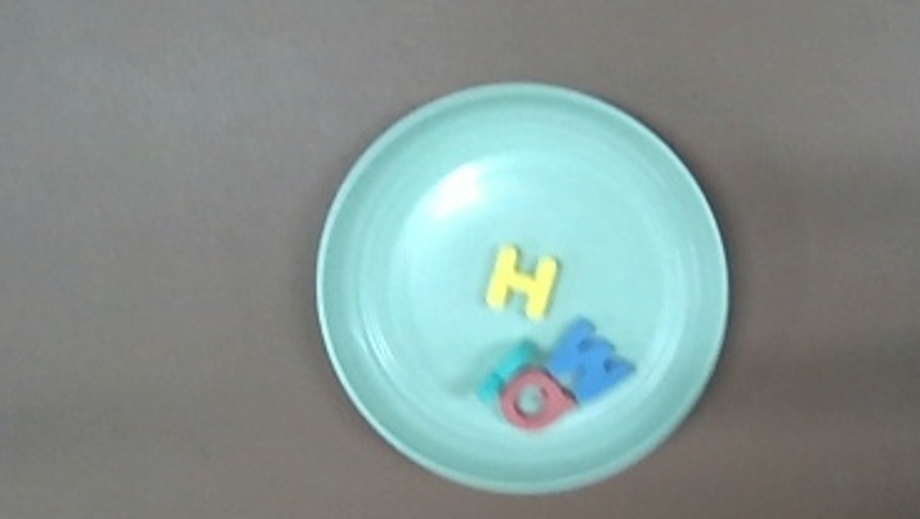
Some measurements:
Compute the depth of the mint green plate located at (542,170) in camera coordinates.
It's about 18.9 in away.
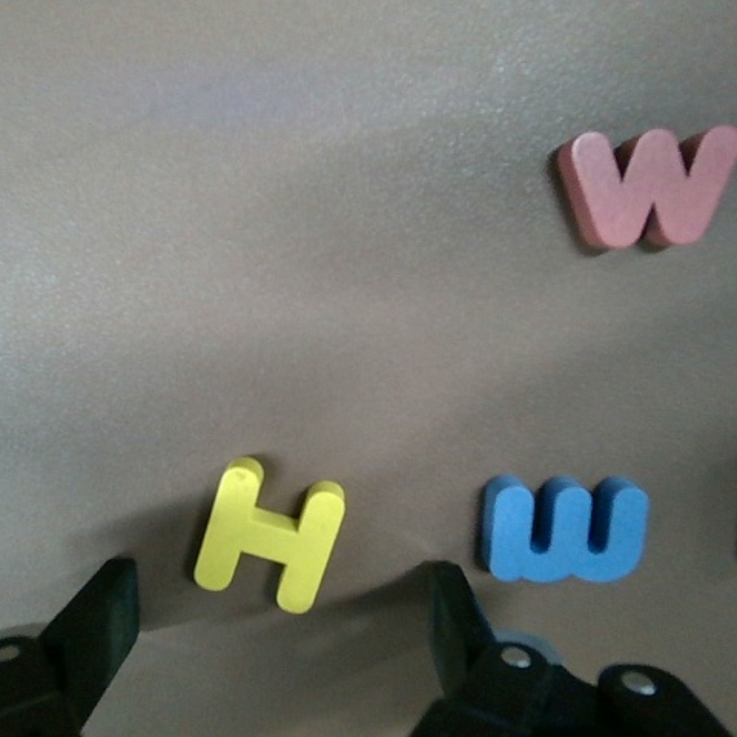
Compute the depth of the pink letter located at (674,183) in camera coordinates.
It's about 4.9 in away.
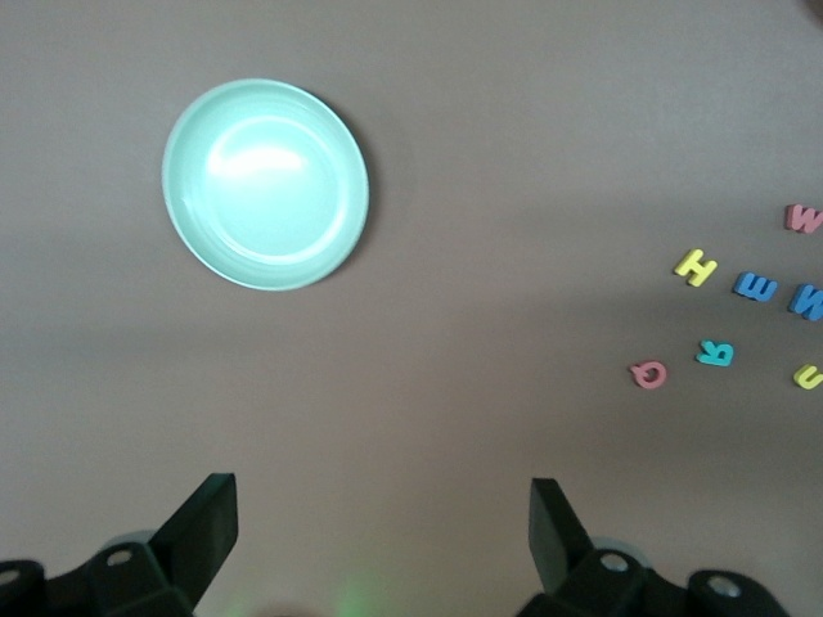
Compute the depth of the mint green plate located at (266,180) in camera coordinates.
It's about 19.7 in away.
